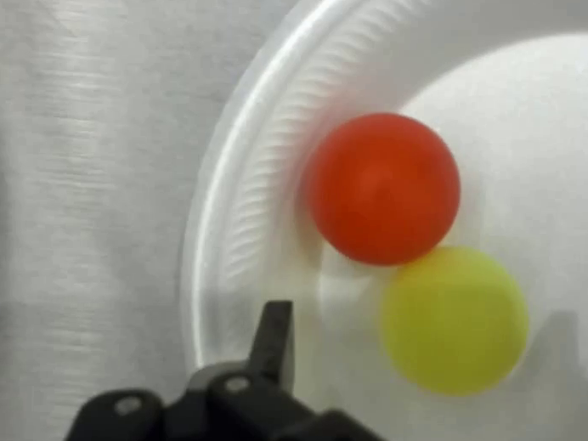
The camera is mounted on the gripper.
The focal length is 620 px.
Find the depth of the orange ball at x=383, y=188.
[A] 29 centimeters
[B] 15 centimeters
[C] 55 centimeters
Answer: [B] 15 centimeters
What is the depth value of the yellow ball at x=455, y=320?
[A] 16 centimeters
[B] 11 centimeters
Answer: [A] 16 centimeters
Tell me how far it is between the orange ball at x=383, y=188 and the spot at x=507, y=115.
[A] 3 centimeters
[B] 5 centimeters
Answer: [B] 5 centimeters
